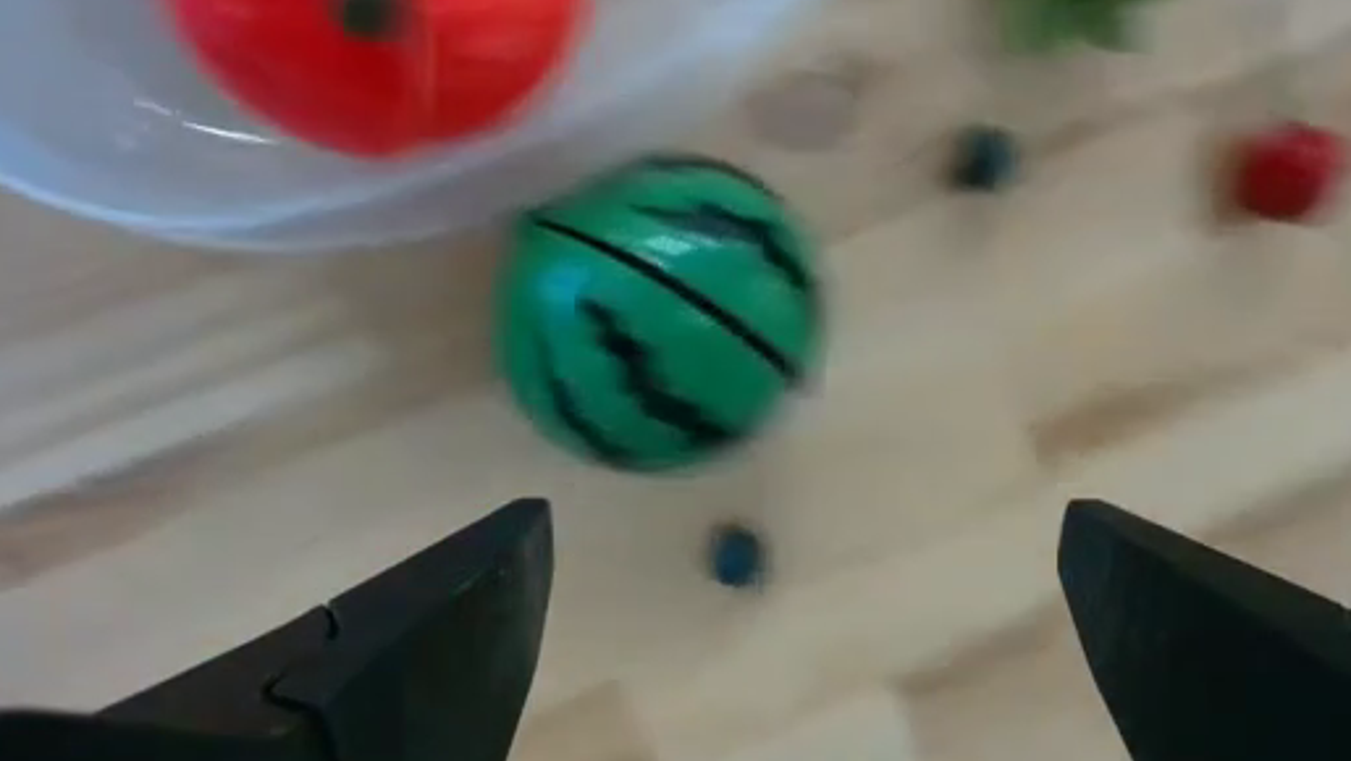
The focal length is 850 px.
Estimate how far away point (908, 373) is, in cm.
22.3
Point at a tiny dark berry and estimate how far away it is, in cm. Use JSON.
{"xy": [735, 555], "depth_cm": 21.7}
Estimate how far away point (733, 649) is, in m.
0.228
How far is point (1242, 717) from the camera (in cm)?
7.5
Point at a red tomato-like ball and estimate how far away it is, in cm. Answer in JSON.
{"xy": [373, 14], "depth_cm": 12.9}
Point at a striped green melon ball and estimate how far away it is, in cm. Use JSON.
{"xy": [659, 310], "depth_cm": 15.7}
